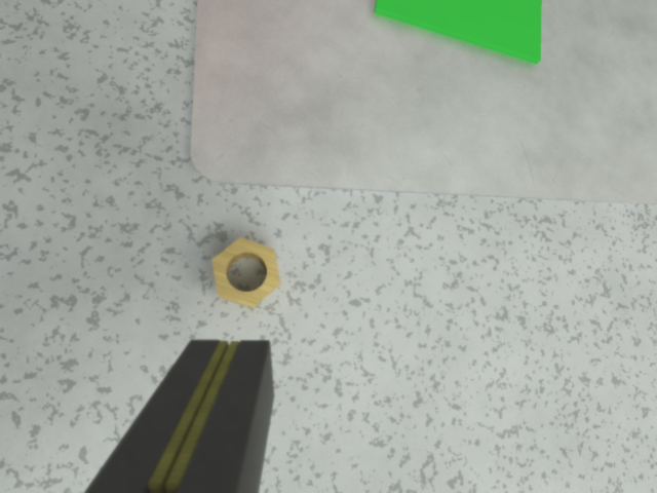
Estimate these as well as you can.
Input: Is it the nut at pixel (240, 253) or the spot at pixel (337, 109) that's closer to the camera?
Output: The nut at pixel (240, 253) is closest.
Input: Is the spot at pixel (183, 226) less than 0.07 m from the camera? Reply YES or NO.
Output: NO
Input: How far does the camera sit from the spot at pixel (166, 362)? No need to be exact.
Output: 15 cm, roughly.
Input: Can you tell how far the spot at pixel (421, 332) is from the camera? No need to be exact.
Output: I'd estimate 18 cm.
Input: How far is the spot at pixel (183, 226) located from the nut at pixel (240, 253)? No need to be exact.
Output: Around 3 cm, point to point.
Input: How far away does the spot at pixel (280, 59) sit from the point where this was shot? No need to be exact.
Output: It's about 19 cm away.
